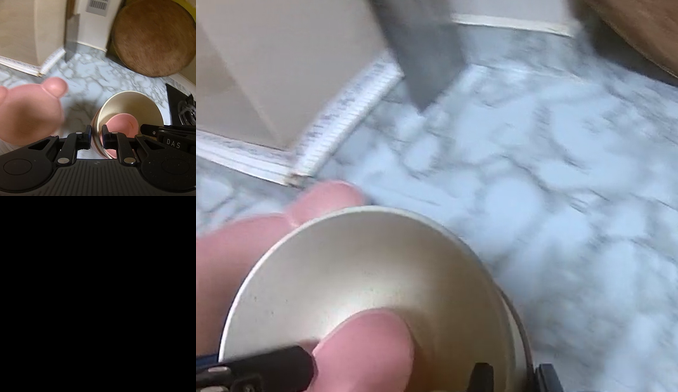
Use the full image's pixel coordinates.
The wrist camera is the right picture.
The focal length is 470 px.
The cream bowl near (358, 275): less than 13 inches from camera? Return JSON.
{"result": true}

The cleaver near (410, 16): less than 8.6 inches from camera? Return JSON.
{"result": false}

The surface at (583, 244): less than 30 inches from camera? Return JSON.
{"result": true}

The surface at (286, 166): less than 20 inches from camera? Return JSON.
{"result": true}

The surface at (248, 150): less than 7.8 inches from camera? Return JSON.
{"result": false}

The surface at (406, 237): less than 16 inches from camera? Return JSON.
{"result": true}

